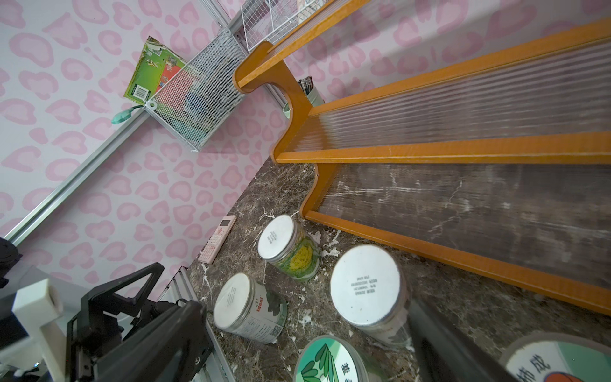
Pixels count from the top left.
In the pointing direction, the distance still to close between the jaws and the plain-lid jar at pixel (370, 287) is 10.6 cm.
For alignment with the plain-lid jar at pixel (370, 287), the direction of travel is right.
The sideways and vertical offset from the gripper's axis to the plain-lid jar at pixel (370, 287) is 7.3 cm right and 10.6 cm down.
